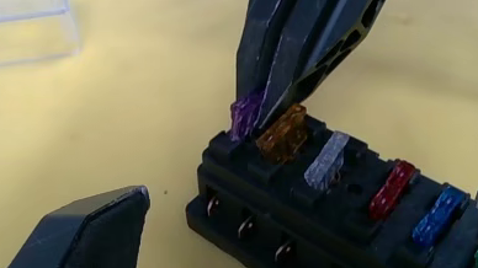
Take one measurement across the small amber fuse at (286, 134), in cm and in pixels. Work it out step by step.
True size ≈ 1.1 cm
Endpoints: (274, 122), (299, 148)
Size in the image = sqrt((299 - 274)^2 + (148 - 122)^2) = 36 px
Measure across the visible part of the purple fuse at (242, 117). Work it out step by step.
True size ≈ 1.4 cm
Endpoints: (236, 140), (249, 95)
Size in the image = sqrt((249 - 236)^2 + (140 - 95)^2) = 47 px
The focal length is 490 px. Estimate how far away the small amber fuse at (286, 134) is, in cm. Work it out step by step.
Distance = focal length * true size / size in the image = 490 * 1.1 / 36 = 15.0 cm
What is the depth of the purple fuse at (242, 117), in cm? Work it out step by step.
Distance = focal length * true size / size in the image = 490 * 1.4 / 47 = 14.6 cm
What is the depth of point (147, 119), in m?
0.194
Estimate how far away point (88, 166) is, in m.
0.177
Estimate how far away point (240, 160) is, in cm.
14.2
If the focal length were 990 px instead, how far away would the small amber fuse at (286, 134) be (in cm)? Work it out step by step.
Distance = focal length * true size / size in the image = 990 * 1.1 / 36 = 30.2 cm
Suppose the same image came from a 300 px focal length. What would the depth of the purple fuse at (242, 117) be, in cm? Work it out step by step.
Distance = focal length * true size / size in the image = 300 * 1.4 / 47 = 8.9 cm
